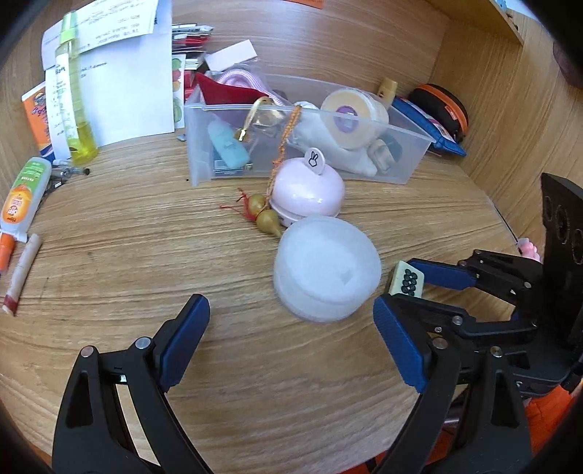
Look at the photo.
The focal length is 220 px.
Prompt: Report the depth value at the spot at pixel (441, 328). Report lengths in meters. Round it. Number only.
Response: 0.10

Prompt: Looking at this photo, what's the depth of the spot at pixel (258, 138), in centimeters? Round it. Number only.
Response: 17

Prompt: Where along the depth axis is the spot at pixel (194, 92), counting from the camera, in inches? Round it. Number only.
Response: 6

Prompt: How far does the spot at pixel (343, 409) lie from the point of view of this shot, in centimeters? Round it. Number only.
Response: 9

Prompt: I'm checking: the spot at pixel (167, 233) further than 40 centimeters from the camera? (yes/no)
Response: no

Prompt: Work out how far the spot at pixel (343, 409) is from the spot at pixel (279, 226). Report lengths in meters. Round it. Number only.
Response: 0.13

